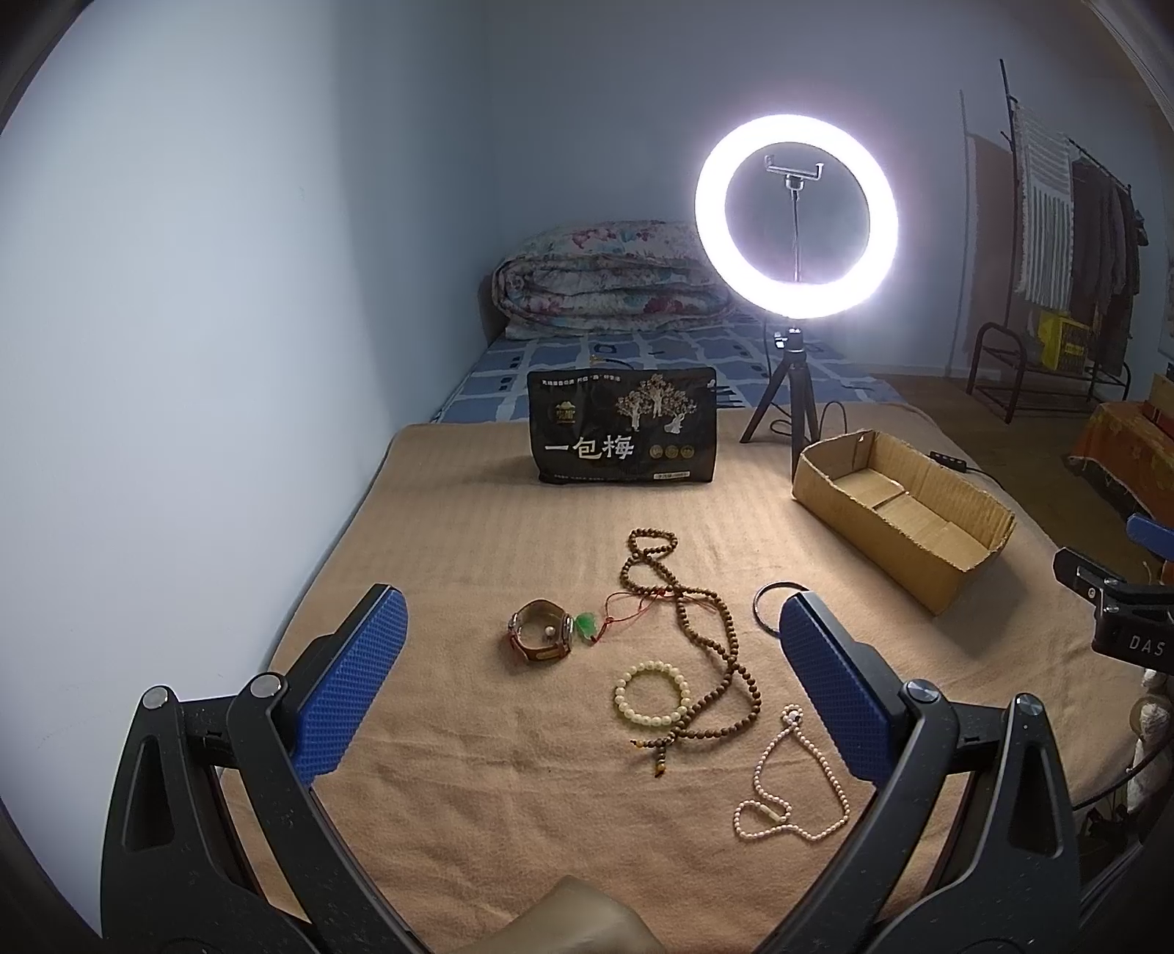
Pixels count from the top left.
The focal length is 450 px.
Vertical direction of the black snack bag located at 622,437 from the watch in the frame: up
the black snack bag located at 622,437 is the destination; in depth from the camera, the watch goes farther
